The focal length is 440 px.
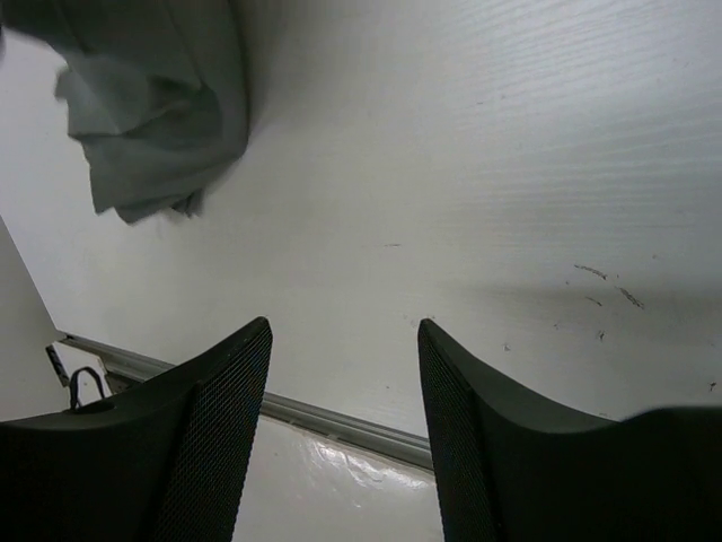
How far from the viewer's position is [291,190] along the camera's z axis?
0.31 m

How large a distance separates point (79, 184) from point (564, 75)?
0.52 metres

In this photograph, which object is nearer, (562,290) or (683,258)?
(683,258)

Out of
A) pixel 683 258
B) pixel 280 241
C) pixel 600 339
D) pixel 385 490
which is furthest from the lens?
pixel 385 490

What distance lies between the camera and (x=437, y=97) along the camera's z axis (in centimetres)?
22.8

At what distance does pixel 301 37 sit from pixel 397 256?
0.14 meters

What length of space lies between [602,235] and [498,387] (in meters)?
0.15

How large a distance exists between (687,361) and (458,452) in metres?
0.18

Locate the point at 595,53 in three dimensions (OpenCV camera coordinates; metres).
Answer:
(0.097, -0.093, 0.182)

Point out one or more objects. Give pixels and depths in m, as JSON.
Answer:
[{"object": "clothing", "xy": [158, 102], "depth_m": 0.280}, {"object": "silver rail", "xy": [340, 417], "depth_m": 0.390}]

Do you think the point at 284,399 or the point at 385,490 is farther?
the point at 284,399

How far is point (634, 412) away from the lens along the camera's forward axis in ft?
0.76

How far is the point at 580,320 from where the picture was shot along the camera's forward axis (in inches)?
9.11

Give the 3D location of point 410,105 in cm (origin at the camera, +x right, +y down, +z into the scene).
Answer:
(2.6, -9.3, 23.8)

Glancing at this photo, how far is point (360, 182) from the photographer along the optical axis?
27.7cm

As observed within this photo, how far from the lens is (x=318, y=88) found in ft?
0.87

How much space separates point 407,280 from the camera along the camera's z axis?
0.29 meters

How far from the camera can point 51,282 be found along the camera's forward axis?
70.3cm
